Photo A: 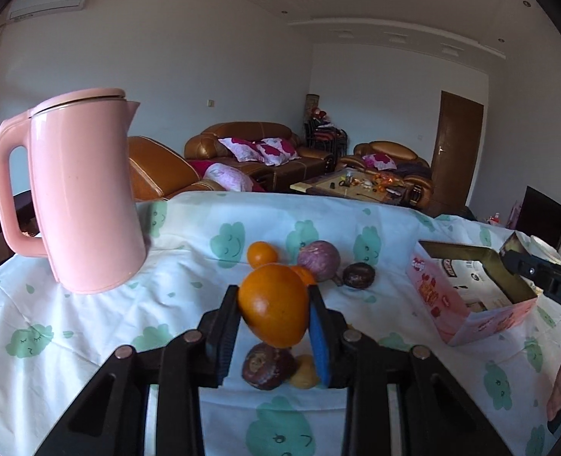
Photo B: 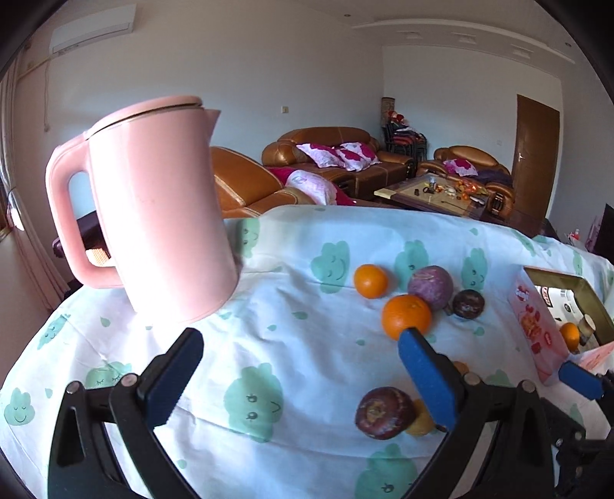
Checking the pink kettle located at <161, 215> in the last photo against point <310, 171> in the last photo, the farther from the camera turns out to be point <310, 171> in the last photo.
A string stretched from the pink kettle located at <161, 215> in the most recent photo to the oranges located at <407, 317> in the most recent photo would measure 22 cm.
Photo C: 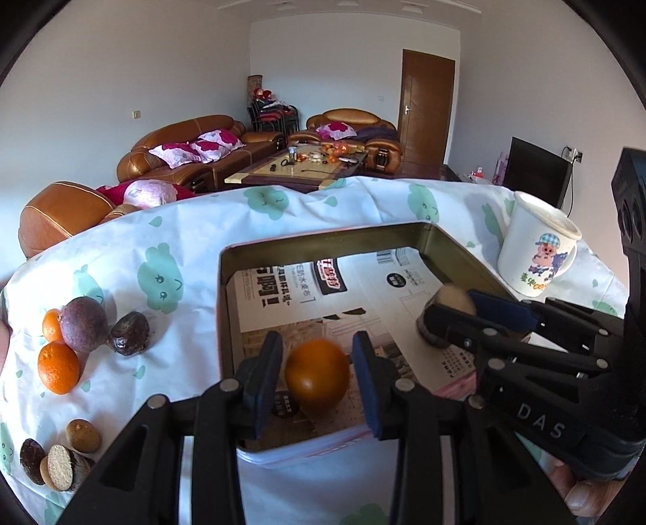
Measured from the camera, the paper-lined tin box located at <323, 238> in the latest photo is 21 cm away.
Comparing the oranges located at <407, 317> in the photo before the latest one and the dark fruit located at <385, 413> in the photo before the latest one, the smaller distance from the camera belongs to the dark fruit.
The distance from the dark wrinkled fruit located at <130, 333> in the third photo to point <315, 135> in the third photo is 347 cm.
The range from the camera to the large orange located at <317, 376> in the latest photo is 10 cm.
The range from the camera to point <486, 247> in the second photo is 23 cm.
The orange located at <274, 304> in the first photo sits 10 cm from the camera.
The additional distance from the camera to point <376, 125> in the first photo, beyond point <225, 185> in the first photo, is 255 cm.
